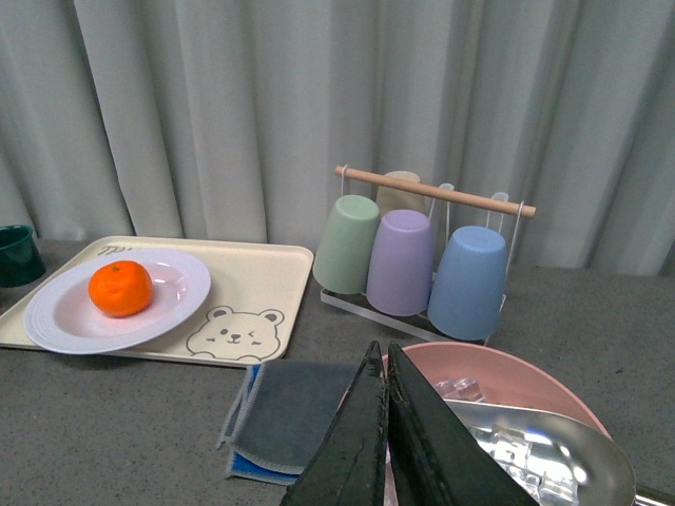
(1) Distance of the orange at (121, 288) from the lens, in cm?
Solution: about 53.5 cm
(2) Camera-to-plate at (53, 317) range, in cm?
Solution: about 52.0 cm
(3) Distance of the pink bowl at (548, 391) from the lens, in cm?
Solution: about 34.3 cm
